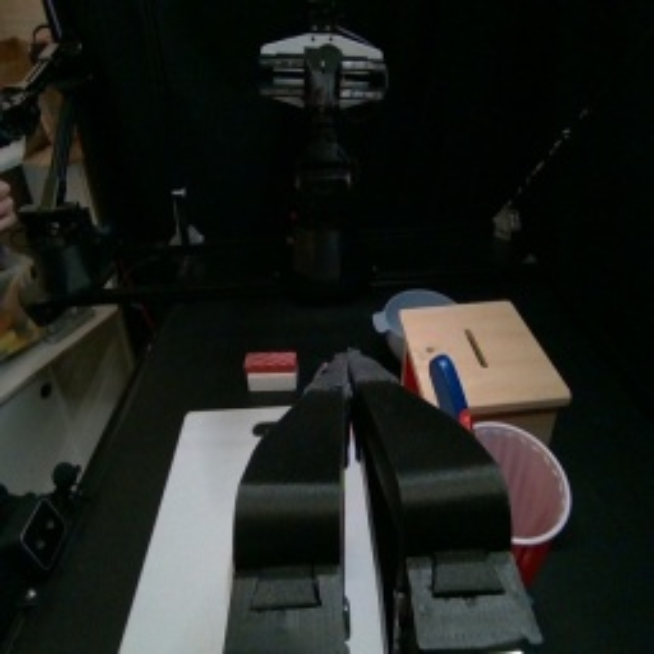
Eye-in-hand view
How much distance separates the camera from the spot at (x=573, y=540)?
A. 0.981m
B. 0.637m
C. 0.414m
C. 0.414m
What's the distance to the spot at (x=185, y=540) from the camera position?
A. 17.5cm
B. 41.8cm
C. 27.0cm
B. 41.8cm
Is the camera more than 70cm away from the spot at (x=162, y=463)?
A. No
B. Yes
A. No
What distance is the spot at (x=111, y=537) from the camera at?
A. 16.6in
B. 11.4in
A. 16.6in
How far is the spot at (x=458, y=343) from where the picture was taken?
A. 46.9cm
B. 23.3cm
A. 46.9cm
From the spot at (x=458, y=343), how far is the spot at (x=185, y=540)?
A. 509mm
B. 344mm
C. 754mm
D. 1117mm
B. 344mm
